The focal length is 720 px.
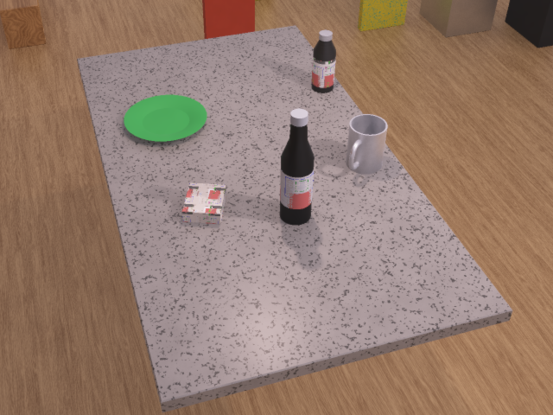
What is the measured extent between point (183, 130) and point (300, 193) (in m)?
0.395

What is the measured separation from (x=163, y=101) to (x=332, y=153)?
1.379ft

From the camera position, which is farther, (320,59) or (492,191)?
(492,191)

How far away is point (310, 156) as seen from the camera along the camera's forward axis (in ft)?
4.159

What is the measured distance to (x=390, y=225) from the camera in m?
1.357

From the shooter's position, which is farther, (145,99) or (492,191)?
(492,191)

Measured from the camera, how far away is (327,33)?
1.630 meters

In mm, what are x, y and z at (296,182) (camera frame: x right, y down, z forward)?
(36, -44, 1285)

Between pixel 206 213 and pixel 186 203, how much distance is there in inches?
1.87

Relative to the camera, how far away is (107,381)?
2.074 meters

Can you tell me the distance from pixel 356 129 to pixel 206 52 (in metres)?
0.560

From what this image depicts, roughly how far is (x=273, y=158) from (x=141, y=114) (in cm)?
33.6

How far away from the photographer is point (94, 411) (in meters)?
2.000

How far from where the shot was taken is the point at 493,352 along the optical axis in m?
2.180

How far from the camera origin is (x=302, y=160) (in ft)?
4.131

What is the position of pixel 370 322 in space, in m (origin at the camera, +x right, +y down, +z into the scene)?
(0.153, 0.187, 1.179)

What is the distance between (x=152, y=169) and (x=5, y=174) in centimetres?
155.1

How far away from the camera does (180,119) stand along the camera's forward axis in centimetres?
160.7

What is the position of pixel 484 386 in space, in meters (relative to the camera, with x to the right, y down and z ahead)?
(0.599, 0.517, 2.086)

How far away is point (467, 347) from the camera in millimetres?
2191

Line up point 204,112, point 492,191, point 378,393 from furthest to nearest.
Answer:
point 492,191, point 378,393, point 204,112

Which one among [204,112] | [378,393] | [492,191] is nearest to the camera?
[204,112]
